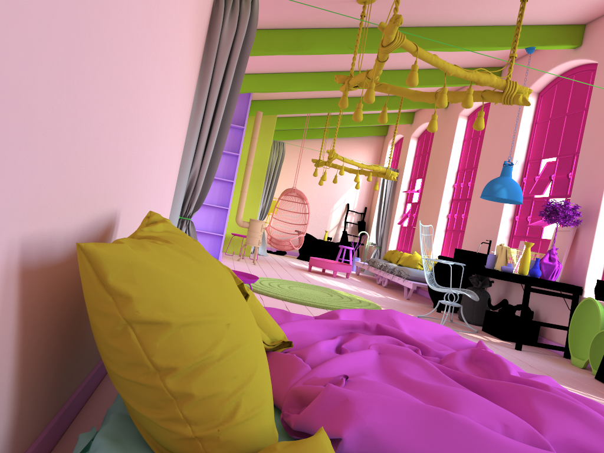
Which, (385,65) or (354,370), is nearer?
(354,370)

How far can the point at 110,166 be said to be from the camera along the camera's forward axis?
1830mm

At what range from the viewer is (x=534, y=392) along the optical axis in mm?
1923

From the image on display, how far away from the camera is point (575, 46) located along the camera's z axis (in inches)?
267

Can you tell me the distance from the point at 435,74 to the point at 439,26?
86.0 inches

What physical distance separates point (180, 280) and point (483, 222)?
7.77 m

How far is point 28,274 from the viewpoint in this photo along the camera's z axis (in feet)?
4.00

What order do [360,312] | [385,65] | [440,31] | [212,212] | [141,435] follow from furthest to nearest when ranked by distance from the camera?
[212,212] → [385,65] → [440,31] → [360,312] → [141,435]

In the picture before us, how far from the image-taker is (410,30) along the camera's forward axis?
21.0ft

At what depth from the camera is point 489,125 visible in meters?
8.79

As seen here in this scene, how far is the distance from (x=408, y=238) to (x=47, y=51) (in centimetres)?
1150

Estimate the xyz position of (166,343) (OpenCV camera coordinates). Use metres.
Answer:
(-0.32, 0.26, 1.24)

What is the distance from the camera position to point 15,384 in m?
1.28

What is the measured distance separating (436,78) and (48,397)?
816cm

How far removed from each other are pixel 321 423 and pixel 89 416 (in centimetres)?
103

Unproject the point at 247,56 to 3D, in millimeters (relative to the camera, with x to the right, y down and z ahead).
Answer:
(-463, -1495, 4439)

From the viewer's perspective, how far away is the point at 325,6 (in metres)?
5.54

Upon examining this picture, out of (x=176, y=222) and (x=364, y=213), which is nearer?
(x=176, y=222)

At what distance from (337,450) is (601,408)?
4.06 ft

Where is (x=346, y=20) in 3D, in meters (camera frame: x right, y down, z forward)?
(0.51, -2.44, 6.01)

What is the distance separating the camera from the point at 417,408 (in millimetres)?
1595

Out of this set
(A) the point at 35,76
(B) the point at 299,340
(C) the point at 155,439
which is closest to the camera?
(A) the point at 35,76

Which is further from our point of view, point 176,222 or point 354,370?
point 176,222
